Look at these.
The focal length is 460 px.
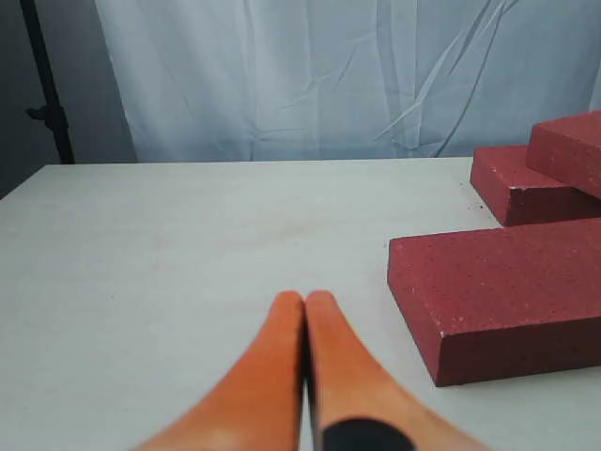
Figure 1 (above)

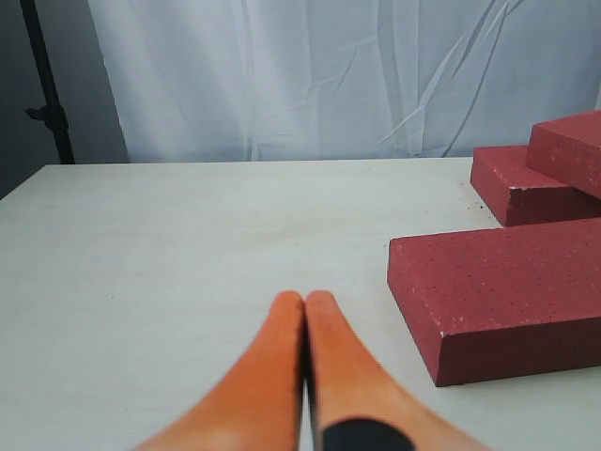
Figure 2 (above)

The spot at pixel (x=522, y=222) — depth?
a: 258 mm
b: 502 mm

b

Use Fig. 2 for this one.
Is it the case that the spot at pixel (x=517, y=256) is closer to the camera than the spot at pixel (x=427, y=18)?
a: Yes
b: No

a

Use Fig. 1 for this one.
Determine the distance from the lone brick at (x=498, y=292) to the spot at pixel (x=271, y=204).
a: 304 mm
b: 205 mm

a

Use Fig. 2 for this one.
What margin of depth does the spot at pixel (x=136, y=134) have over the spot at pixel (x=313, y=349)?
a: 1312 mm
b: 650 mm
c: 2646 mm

b

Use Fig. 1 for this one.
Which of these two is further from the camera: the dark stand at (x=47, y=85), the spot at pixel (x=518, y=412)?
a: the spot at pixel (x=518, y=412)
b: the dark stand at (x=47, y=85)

b

